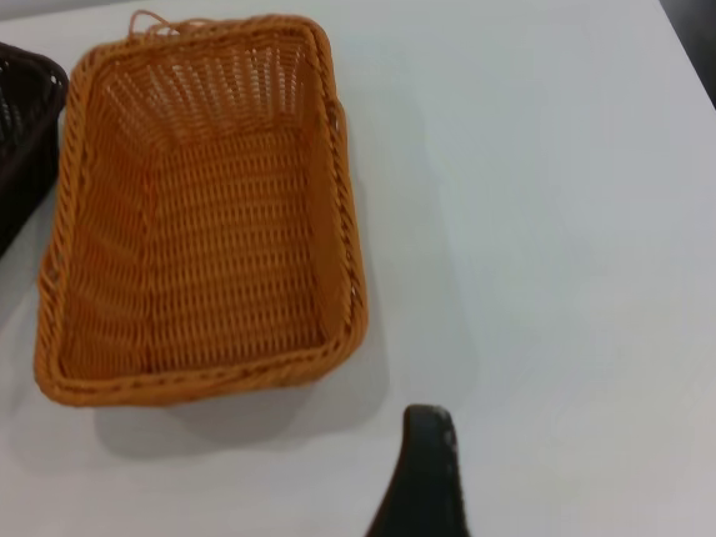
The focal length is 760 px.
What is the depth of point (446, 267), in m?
0.55
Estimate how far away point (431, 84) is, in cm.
64.8
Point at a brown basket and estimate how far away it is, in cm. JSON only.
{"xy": [200, 220], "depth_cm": 58.5}
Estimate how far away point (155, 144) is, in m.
0.63
